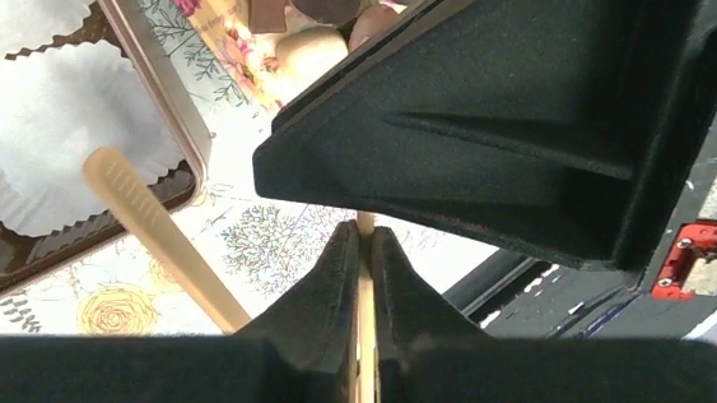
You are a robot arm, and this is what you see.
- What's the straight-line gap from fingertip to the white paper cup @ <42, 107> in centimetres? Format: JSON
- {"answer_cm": 18.0}
